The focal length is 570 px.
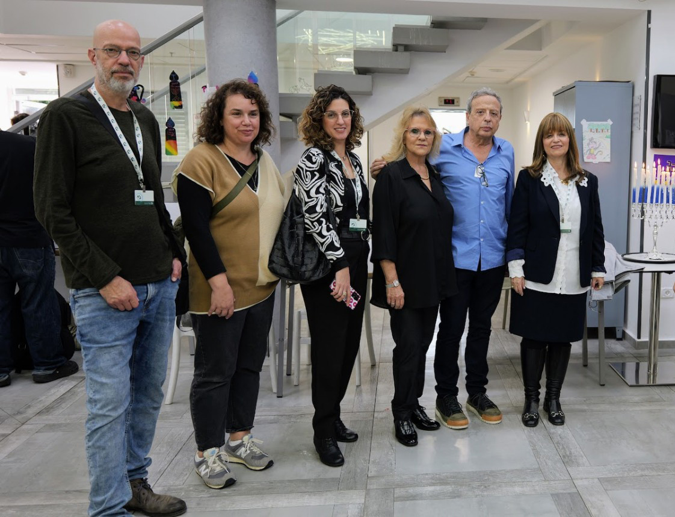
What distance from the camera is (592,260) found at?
2.88 meters

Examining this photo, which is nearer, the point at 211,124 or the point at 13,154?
the point at 211,124

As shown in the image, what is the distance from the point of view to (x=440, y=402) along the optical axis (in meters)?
2.98

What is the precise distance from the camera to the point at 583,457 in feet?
8.48

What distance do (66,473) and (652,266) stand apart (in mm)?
3240

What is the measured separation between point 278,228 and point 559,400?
6.05 ft

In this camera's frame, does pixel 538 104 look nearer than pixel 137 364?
No

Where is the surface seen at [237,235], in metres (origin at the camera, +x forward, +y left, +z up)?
(2.22, 0.38, 0.09)

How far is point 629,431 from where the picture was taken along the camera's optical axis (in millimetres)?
2842

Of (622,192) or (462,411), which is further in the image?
(622,192)

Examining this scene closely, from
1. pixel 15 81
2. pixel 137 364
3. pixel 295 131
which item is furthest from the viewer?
pixel 15 81

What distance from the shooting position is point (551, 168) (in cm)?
284

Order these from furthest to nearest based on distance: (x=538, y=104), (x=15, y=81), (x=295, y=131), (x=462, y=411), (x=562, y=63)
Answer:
(x=15, y=81)
(x=538, y=104)
(x=562, y=63)
(x=295, y=131)
(x=462, y=411)

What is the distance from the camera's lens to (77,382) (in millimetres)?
3764

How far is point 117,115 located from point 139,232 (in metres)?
0.40

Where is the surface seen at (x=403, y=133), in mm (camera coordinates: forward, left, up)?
(2627, -301, 572)

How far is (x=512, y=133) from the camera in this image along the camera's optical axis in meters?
9.36

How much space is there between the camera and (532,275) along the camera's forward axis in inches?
110

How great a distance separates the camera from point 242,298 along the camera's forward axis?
2.25m

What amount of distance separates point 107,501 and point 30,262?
236cm

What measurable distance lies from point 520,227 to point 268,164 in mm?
1268

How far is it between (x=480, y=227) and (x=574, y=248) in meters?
0.49

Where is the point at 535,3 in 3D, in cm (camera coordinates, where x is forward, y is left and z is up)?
(398, -137, 176)
